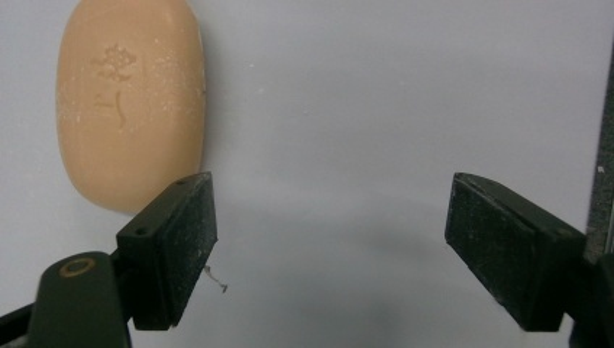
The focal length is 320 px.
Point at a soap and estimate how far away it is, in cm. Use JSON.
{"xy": [131, 80], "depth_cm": 11.2}
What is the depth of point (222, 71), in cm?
13.6
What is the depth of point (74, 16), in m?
0.115
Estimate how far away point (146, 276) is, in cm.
6.6
